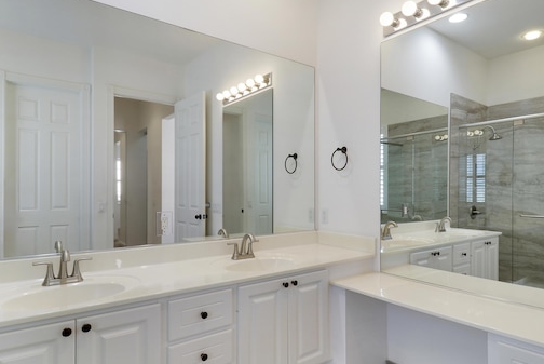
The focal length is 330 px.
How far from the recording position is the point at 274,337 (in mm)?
1714

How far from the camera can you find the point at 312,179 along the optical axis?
2.61m

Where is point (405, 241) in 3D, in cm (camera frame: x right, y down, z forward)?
(84, 38, 207)

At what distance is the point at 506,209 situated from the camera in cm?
162

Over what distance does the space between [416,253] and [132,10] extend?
7.05 ft

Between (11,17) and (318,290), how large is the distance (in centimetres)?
202

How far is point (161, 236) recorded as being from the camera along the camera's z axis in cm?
193

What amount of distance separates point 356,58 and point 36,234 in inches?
85.2

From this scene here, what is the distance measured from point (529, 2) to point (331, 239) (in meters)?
1.71

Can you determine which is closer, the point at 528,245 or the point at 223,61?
the point at 528,245

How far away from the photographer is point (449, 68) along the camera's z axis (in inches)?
73.6

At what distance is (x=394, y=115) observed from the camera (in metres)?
2.12

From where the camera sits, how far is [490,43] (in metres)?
1.71

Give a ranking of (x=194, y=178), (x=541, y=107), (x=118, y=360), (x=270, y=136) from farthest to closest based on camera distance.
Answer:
(x=270, y=136), (x=194, y=178), (x=541, y=107), (x=118, y=360)

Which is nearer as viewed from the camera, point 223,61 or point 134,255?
point 134,255

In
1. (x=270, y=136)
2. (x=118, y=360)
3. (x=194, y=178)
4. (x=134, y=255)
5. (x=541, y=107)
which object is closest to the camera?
(x=118, y=360)

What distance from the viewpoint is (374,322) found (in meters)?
2.08

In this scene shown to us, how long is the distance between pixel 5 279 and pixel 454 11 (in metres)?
2.58

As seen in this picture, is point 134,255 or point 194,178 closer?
point 134,255

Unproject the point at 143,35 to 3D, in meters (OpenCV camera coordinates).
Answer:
(-0.71, -0.81, 1.90)

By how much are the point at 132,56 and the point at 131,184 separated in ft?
2.30

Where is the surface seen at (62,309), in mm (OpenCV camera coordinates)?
(-734, 447, 1154)

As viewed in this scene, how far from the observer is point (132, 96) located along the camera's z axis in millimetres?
1868
